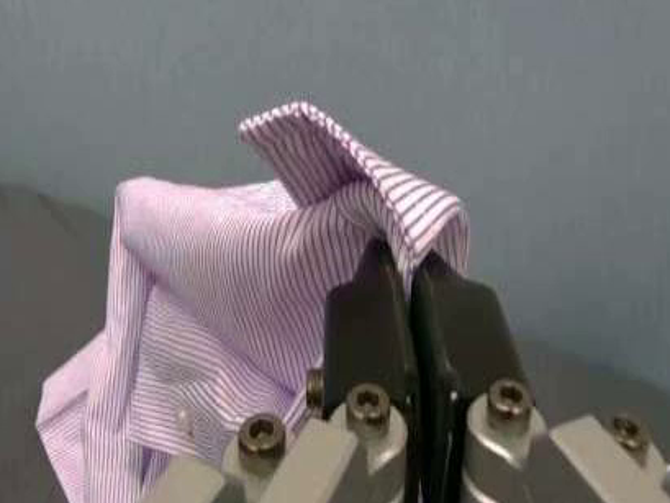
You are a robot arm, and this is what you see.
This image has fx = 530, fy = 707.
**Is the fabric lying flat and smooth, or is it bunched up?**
It is bunched up, with folds and creases.

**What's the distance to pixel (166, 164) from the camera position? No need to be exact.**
49 cm

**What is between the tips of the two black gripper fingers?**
A piece of striped fabric is pinched between the fingertips.

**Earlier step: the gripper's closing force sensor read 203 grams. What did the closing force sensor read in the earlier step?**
It read 203 grams.

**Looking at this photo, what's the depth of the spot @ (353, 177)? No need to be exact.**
14 cm

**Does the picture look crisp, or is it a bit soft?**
It looks a bit soft and low in resolution, though the main shapes are still clear.

